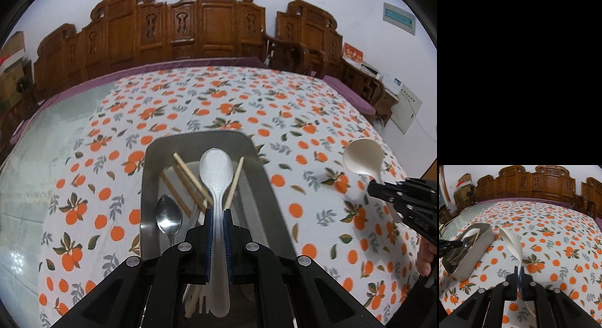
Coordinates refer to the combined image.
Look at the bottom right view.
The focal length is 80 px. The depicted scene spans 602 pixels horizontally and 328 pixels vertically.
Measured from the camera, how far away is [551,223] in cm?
30.6

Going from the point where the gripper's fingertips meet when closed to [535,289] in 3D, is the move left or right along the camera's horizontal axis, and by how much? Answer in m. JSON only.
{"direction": "right", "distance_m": 0.017}

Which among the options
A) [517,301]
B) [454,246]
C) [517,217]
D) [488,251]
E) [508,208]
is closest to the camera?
[517,301]

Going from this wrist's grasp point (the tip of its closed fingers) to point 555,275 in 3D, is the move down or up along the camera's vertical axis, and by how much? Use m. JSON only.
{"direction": "down", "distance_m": 0.028}

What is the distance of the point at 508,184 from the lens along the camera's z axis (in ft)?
3.40

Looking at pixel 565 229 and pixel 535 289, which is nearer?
pixel 535 289

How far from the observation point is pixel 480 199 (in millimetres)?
1426

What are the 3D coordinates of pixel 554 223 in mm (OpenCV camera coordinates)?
(150, -100, 307)

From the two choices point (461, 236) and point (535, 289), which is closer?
point (535, 289)

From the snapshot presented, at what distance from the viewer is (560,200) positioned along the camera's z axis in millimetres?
871

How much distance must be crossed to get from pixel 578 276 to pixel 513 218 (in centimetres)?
35.3

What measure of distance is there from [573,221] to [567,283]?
1.070ft

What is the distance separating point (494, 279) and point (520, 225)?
230mm

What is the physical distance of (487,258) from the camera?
0.708 feet

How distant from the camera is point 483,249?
8.79 inches

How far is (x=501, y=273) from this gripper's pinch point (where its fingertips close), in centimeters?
7.6

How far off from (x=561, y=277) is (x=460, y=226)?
642 mm

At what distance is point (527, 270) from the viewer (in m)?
0.18

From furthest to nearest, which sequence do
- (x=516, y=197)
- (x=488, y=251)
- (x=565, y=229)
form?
(x=516, y=197)
(x=565, y=229)
(x=488, y=251)

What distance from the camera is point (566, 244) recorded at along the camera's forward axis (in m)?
0.23

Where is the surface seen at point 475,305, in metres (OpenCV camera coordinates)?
(-0.036, 0.047, 0.040)

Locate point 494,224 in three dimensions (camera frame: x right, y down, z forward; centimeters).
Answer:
(-12.1, -10.7, 34.4)

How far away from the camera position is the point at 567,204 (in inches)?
31.39

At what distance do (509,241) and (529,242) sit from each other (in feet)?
0.36

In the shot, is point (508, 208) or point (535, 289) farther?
point (508, 208)

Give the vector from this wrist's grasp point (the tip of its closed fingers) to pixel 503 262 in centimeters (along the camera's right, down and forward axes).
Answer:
(-4.6, 0.1, 7.5)

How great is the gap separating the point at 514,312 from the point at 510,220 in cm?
34.7
